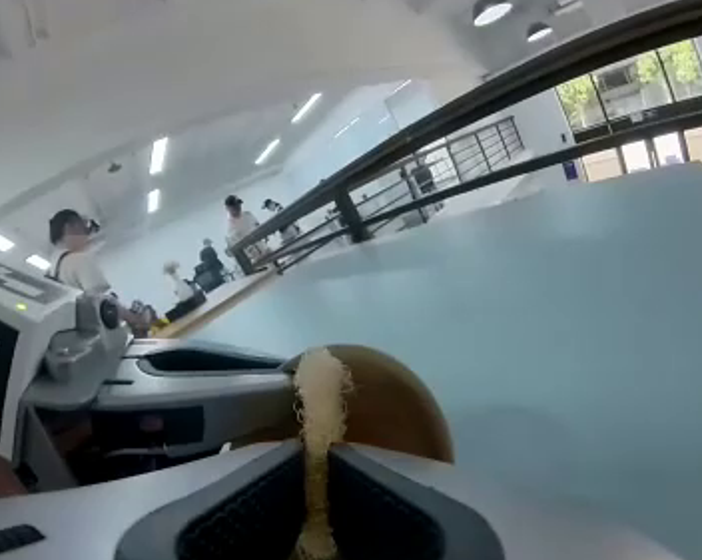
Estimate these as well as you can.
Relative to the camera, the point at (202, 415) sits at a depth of twelve centimetres.
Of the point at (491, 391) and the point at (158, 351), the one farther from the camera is the point at (491, 391).
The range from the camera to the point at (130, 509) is five centimetres.
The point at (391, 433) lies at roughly thirteen centimetres from the camera.
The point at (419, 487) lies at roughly seven centimetres from the camera.
